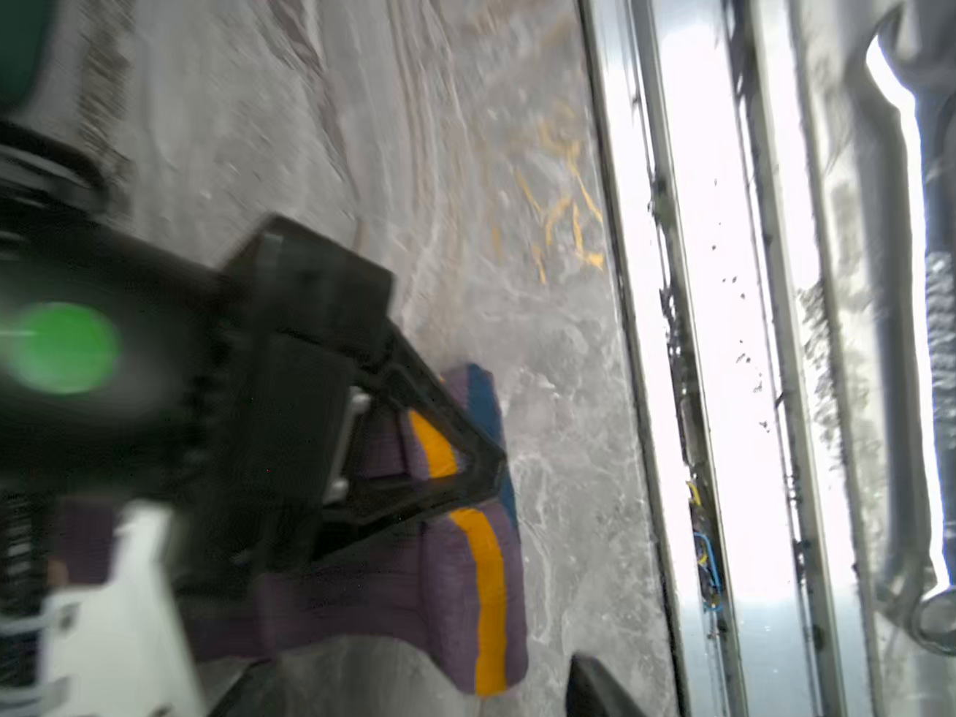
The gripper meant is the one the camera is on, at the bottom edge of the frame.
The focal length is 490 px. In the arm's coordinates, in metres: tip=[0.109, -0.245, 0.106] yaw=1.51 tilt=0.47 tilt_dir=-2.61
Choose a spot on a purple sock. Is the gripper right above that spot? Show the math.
Purple sock: pixel (451, 593)
Spot straight below the gripper: (481, 567)
Gap right in the picture ≈ -0.009 m
Gap up in the picture ≈ -0.009 m
Picture right, in the arm's axes = (cos(yaw), sin(yaw)) = (cos(1.51), sin(1.51)) = (0.061, 0.998)
Picture up, in the arm's axes = (-sin(yaw), cos(yaw)) = (-0.998, 0.061)
Move = gap right * picture right + gap up * picture up = -0.009 * (0.061, 0.998) + (-0.009) * (-0.998, 0.061) = (0.008, -0.010) m
Target = tip + move = (0.109, -0.245) + (0.008, -0.010) = (0.117, -0.255) m
Length of the move = sqrt(0.008^2 + (-0.010)^2) = 0.013 m
Lined up (within 0.02 m)? 0.013 < 0.02, so yes
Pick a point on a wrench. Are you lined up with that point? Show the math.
Wrench: pixel (922, 342)
Spot straight below the gripper: (481, 567)
Gap right in the picture ≈ 0.127 m
Gap up in the picture ≈ 0.066 m
Picture right, in the arm's axes = (cos(yaw), sin(yaw)) = (cos(1.51), sin(1.51)) = (0.061, 0.998)
Picture up, in the arm's axes = (-sin(yaw), cos(yaw)) = (-0.998, 0.061)
Move = gap right * picture right + gap up * picture up = 0.127 * (0.061, 0.998) + 0.066 * (-0.998, 0.061) = (-0.058, 0.131) m
Target = tip + move = (0.109, -0.245) + (-0.058, 0.131) = (0.051, -0.114) m
Length of the move = sqrt((-0.058)^2 + 0.131^2) = 0.143 m
Lined up (within 0.02 m)? 0.143 >= 0.02, so no
